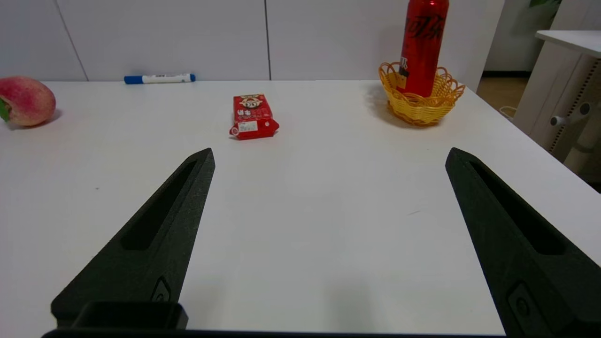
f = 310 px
estimated depth of the tabletop at [300, 201]: 31.6 cm
larger camera distance the can or the surface at [109, 116]: the surface at [109, 116]
camera depth of the surface at [240, 289]: 23.2 cm
depth to the basket: 42.9 cm
